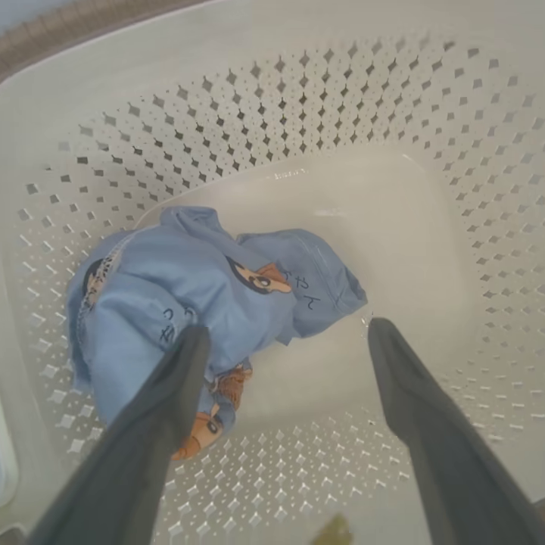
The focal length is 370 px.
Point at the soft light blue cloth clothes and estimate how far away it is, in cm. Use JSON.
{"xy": [179, 288], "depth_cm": 17.6}
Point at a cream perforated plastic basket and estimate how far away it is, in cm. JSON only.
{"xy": [496, 228], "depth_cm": 24.3}
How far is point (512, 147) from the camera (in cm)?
21.1
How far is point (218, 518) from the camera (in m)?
0.183
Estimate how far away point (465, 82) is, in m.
0.204
